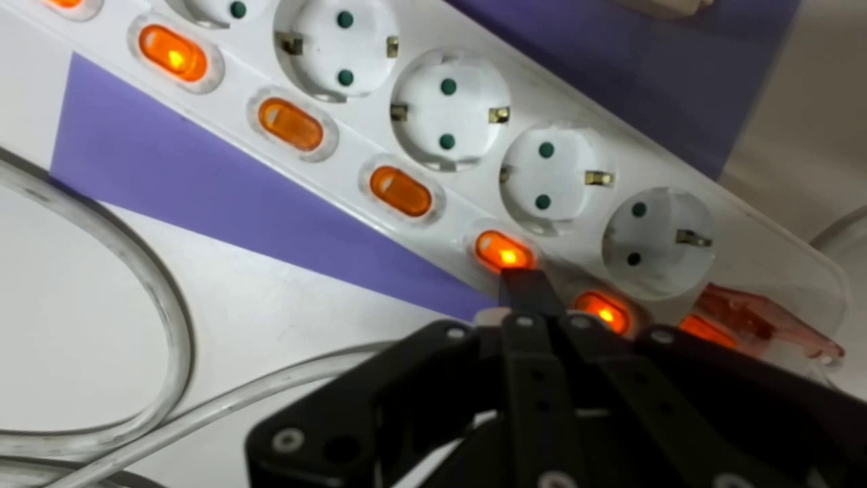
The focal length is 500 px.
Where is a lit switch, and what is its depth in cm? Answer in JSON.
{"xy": [502, 251], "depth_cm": 17.2}
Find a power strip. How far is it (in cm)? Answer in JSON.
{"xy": [758, 251], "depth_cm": 17.2}
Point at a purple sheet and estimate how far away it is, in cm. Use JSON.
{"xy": [223, 186], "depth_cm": 20.3}
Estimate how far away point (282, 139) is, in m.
0.163
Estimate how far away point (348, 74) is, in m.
0.177
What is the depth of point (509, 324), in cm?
12.7
